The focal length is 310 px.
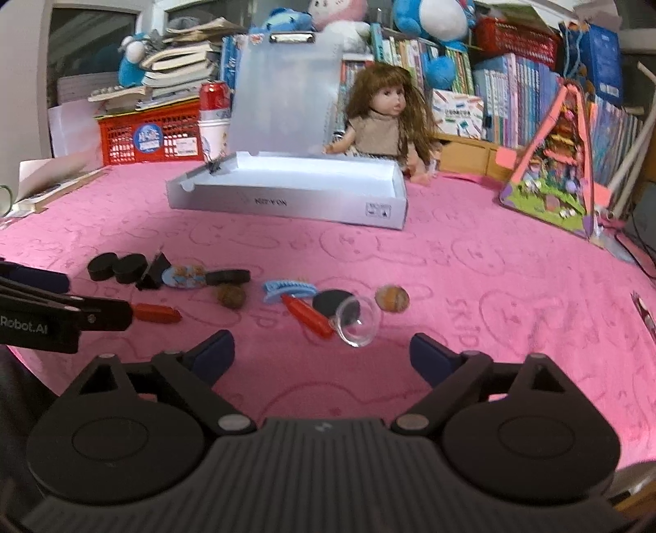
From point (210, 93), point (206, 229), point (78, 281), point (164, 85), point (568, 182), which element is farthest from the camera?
point (164, 85)

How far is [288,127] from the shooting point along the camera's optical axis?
57.2cm

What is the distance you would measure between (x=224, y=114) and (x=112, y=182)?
27.6 cm

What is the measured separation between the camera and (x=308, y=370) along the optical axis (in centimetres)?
16.4

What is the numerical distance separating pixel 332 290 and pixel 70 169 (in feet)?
2.277

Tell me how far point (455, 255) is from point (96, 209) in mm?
496

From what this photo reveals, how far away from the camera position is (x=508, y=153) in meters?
0.445

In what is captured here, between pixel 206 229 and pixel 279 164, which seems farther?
pixel 279 164

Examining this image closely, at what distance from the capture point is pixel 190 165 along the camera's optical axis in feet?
1.964

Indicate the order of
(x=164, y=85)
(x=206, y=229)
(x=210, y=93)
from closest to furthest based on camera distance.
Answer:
(x=206, y=229), (x=210, y=93), (x=164, y=85)

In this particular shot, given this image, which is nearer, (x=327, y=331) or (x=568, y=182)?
(x=327, y=331)

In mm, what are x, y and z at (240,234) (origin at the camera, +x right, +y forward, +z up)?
(-86, 304, 28)

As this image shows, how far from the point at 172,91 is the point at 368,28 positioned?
0.476 meters

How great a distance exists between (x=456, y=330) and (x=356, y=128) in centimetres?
47.0

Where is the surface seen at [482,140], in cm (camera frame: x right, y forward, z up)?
(34.5, 56.8, 26.6)

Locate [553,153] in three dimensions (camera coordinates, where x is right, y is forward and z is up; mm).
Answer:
(373, 373, 177)

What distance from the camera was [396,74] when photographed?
463 millimetres

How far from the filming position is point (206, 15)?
0.689 metres

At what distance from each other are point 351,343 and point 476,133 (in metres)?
0.594

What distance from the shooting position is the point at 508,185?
0.434m

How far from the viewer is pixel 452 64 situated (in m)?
0.508

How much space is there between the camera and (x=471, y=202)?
1.502 ft

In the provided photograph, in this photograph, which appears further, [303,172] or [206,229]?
[303,172]
